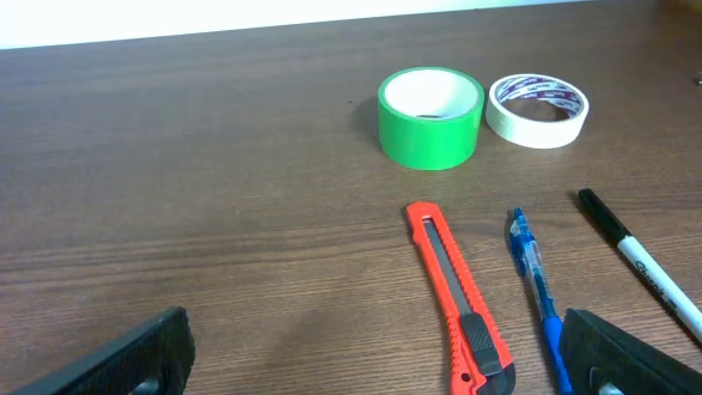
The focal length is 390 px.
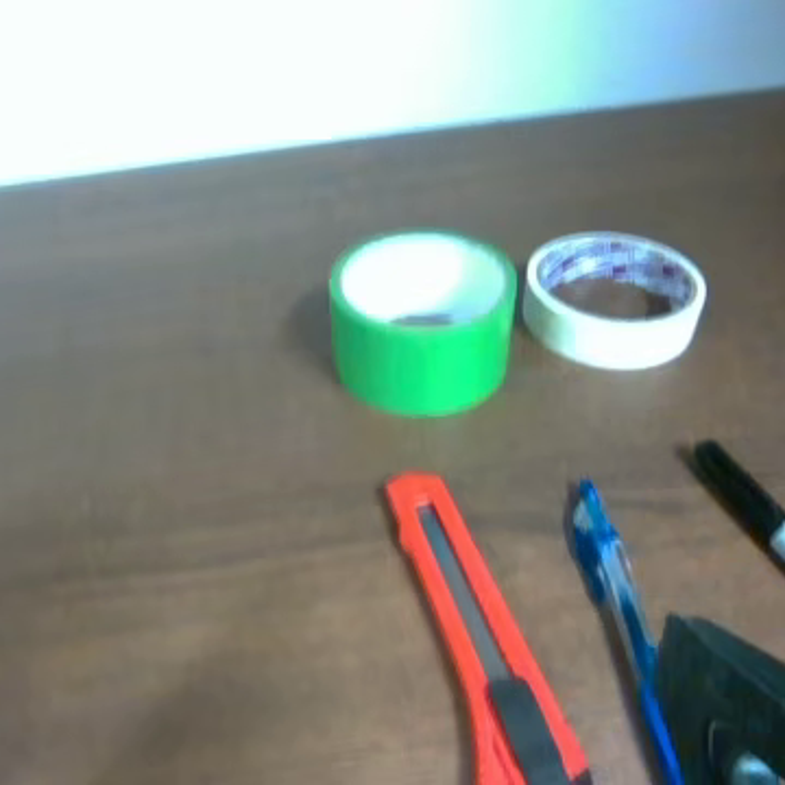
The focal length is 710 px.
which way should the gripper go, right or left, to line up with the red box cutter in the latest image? right
